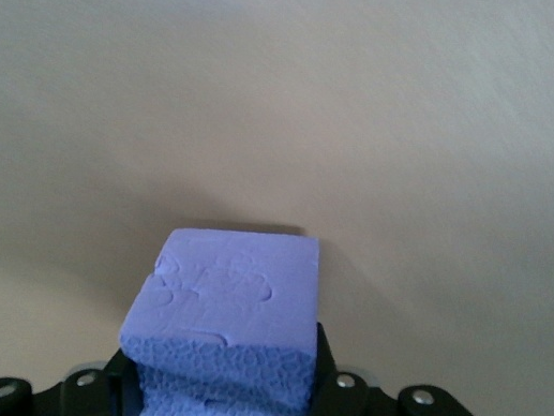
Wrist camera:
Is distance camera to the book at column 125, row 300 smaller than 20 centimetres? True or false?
I don't see a book.
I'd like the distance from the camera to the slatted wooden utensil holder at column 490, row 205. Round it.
This image doesn't seem to have a slatted wooden utensil holder in it.
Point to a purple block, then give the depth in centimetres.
column 231, row 332, 12 centimetres
